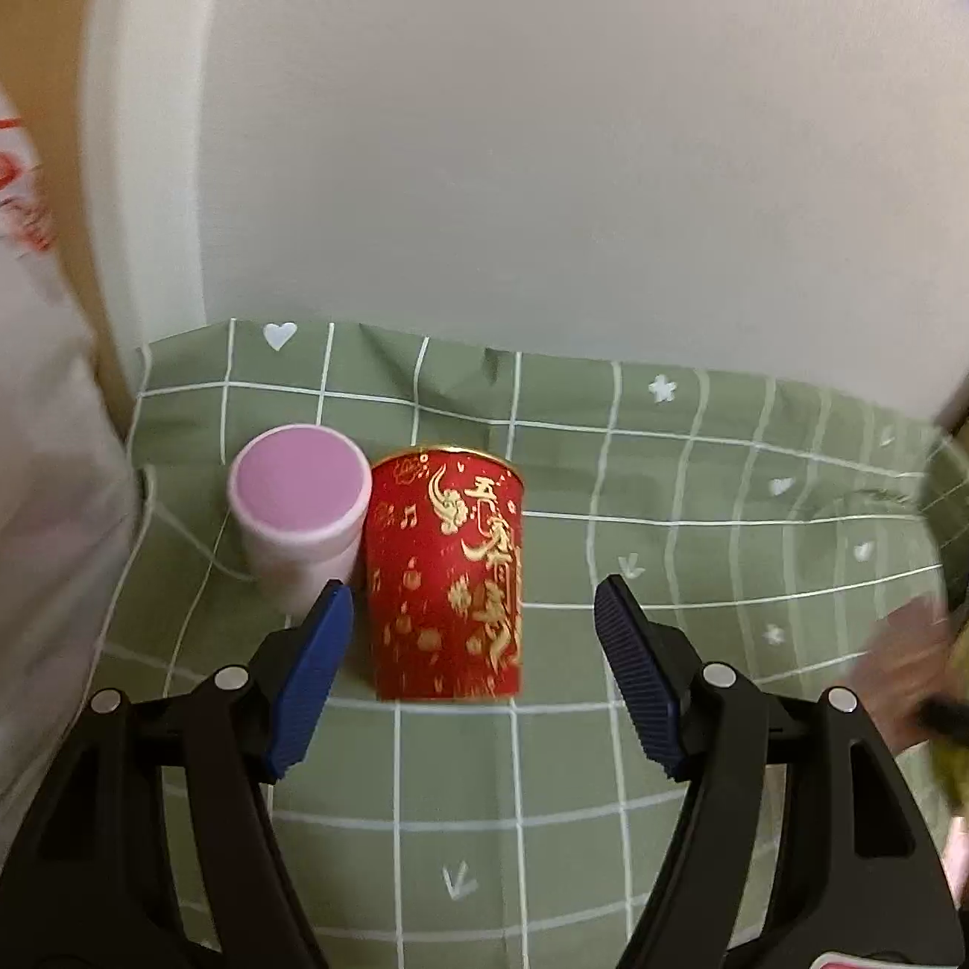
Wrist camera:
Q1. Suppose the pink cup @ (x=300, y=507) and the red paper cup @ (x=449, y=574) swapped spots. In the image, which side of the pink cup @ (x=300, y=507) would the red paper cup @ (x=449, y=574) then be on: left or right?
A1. Left.

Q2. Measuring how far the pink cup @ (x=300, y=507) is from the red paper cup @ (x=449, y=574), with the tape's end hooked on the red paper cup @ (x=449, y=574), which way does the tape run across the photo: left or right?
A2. Left.

